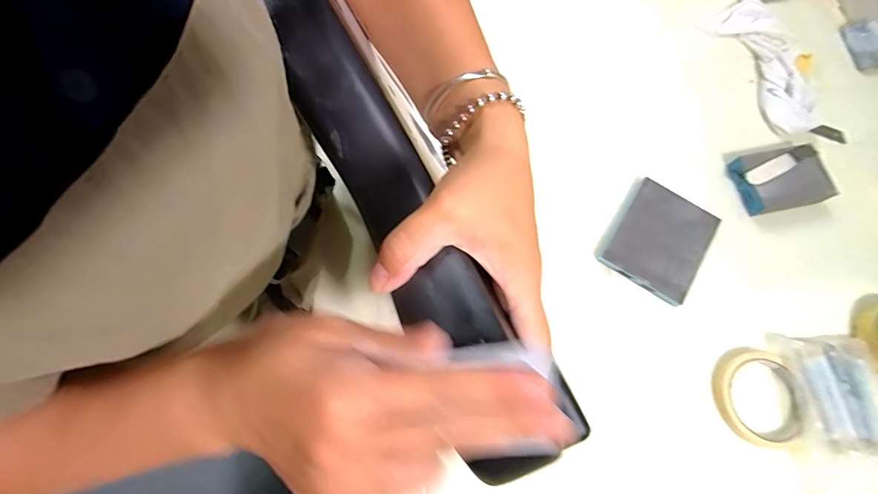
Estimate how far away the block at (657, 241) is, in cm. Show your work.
Edges: (614, 217), (700, 266)
True span ≈ 11.0 cm
Span in pixels = √((700 − 614)² + (266 − 217)²) = 99 px
Focal length ≈ 440 px
Distance from the camera = focal length × true span / span in pixels = 440 × 11.0 / 99 = 48.9 cm
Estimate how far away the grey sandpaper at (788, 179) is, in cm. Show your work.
Edges: (734, 186), (825, 168)
True span ≈ 10.8 cm
Span in pixels = √((825 − 734)² + (186 − 168)²) = 93 px
Distance from the camera = focal length × true span / span in pixels = 440 × 10.8 / 93 = 51.1 cm
